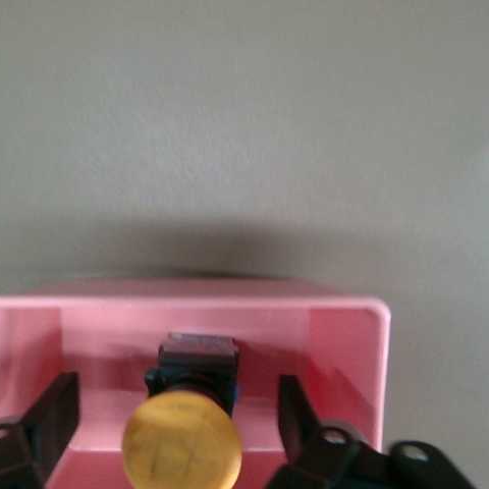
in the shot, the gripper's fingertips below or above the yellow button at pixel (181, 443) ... above
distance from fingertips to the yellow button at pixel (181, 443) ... 4 cm
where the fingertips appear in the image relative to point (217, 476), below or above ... above
